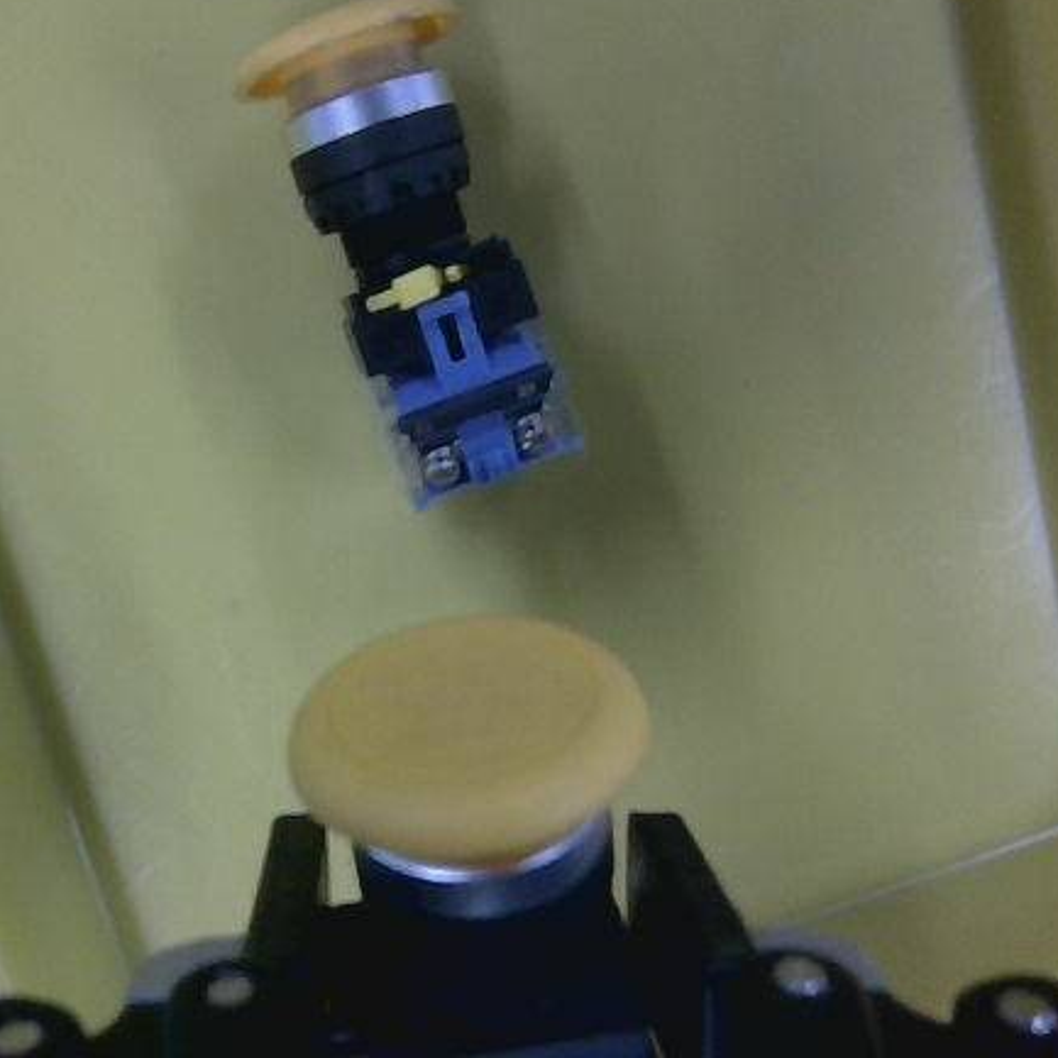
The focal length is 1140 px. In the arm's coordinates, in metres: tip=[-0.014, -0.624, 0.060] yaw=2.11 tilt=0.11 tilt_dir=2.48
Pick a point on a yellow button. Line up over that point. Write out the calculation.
Yellow button: pixel (463, 741)
Spot straight below the gripper: (477, 880)
Gap right in the picture ≈ -0.006 m
Gap up in the picture ≈ 0.028 m
Picture right, in the arm's axes = (cos(yaw), sin(yaw)) = (cos(2.11), sin(2.11)) = (-0.513, 0.858)
Picture up, in the arm's axes = (-sin(yaw), cos(yaw)) = (-0.858, -0.513)
Move = gap right × picture right + gap up × picture up = -0.006 × (-0.513, 0.858) + 0.028 × (-0.858, -0.513) = (-0.021, -0.020) m
Goal = tip + move = (-0.014, -0.624) + (-0.021, -0.020) = (-0.035, -0.644) m
Distance to move = √((-0.021)² + (-0.020)²) = 0.029 m
Lined up before moving (within 0.02 m)? 0.029 ≥ 0.02, so no
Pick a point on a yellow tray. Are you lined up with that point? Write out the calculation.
Yellow tray: pixel (819, 152)
Spot straight below the gripper: (477, 880)
Gap right in the picture ≈ 0.077 m
Gap up in the picture ≈ 0.113 m
Picture right, in the arm's axes = (cos(yaw), sin(yaw)) = (cos(2.11), sin(2.11)) = (-0.513, 0.858)
Picture up, in the arm's axes = (-sin(yaw), cos(yaw)) = (-0.858, -0.513)
Move = gap right × picture right + gap up × picture up = 0.077 × (-0.513, 0.858) + 0.113 × (-0.858, -0.513) = (-0.136, 0.008) m
Goal = tip + move = (-0.014, -0.624) + (-0.136, 0.008) = (-0.150, -0.616) m
Distance to move = √((-0.136)² + 0.008²) = 0.136 m
Lined up (within 0.02 m)? 0.136 ≥ 0.02, so no
